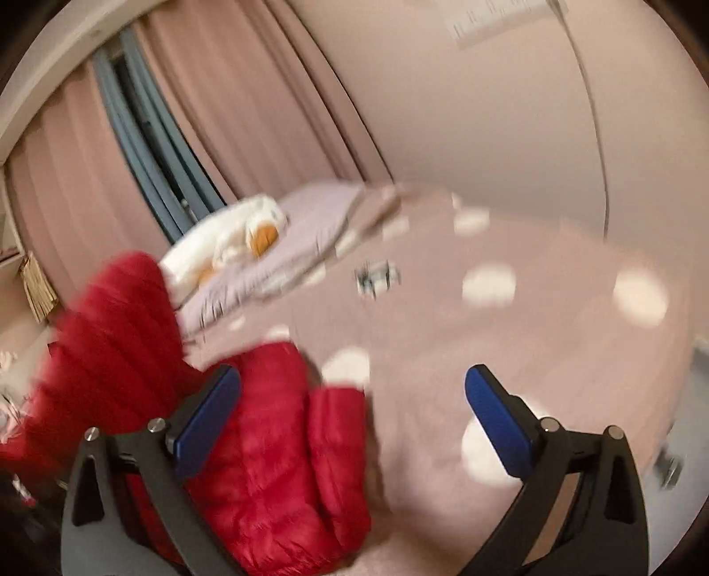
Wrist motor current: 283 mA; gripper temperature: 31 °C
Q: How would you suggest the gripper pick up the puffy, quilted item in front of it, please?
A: Pinch a fold gently, then lift slowly
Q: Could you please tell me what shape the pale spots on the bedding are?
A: Round, like polka dots
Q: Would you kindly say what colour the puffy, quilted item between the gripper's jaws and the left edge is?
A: Bright red
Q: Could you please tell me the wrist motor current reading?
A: The wrist motor current is 283 mA.
Q: Out of the lilac quilt near (301, 239) and pixel (299, 225), which one is the farther away?
A: pixel (299, 225)
